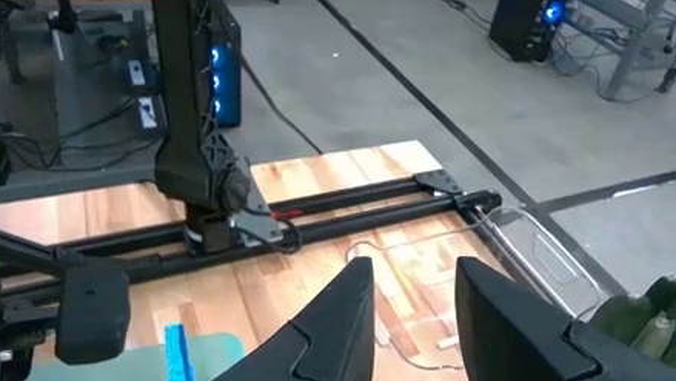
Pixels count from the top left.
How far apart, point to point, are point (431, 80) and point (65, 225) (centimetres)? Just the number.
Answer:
262.9
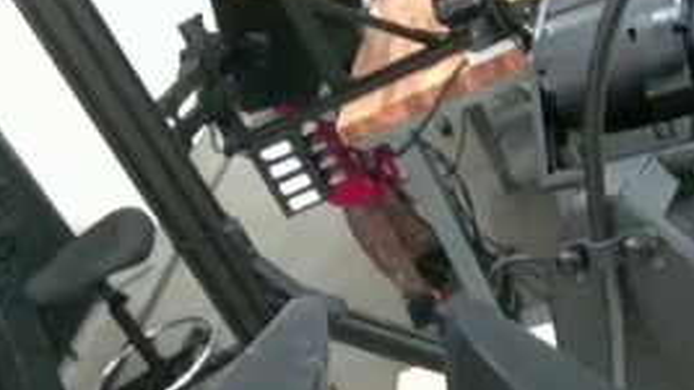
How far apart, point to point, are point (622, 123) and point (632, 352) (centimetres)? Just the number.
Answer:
9.4
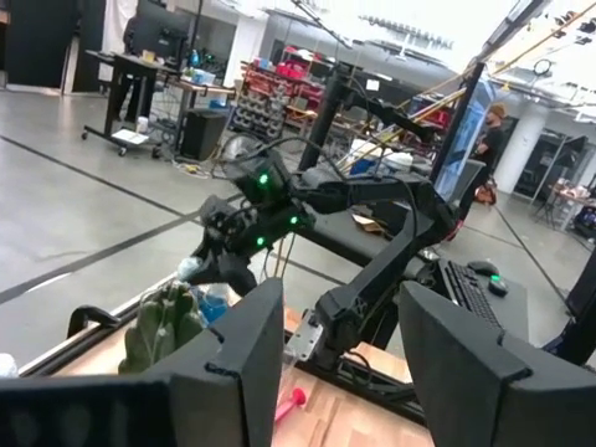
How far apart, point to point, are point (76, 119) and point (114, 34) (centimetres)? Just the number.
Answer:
105.0
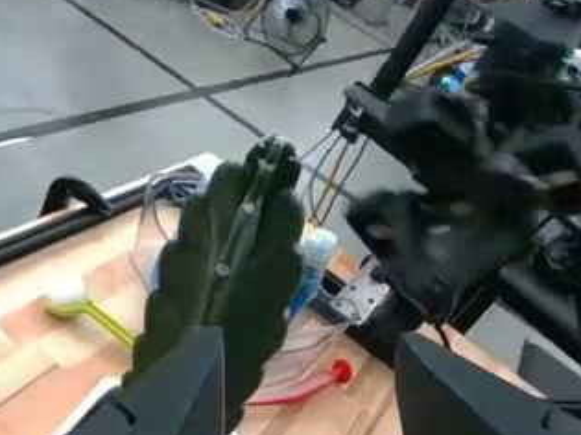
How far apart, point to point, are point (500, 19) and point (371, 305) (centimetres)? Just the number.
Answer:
45.1
